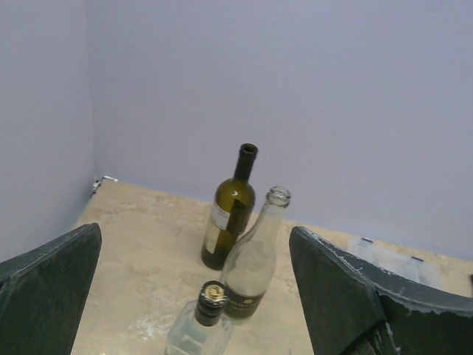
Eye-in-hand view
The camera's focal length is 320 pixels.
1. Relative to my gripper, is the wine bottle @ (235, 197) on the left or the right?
right
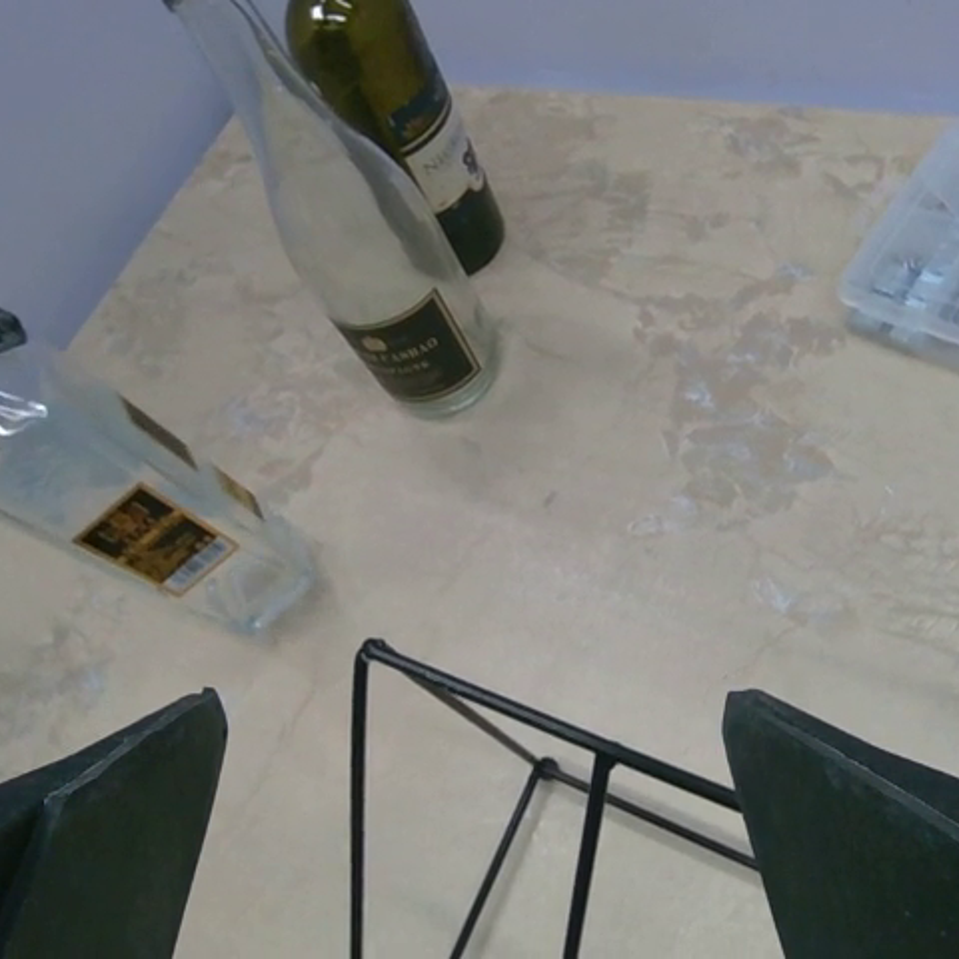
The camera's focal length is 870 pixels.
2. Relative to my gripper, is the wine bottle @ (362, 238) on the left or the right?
left
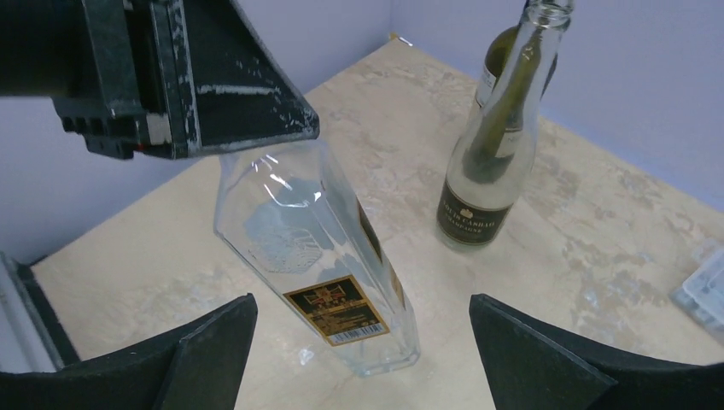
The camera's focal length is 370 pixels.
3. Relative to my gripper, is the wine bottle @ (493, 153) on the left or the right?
right
